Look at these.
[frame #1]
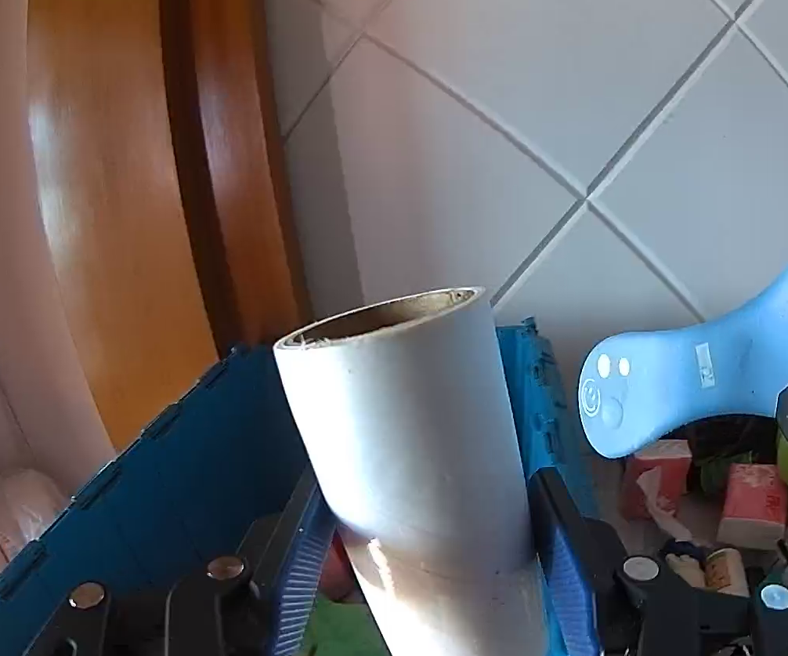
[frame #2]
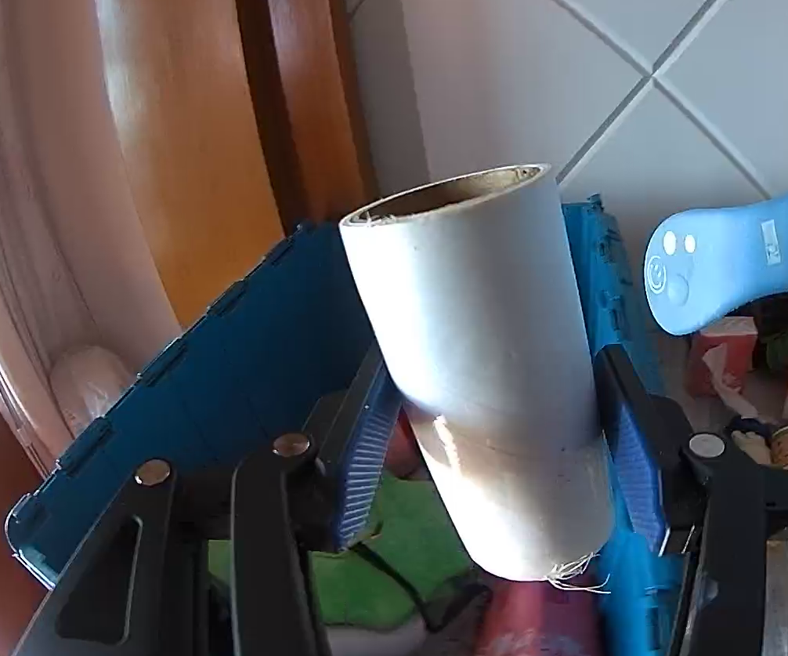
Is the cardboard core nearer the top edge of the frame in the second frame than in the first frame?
Yes
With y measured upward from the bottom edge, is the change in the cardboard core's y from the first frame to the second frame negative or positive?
Positive
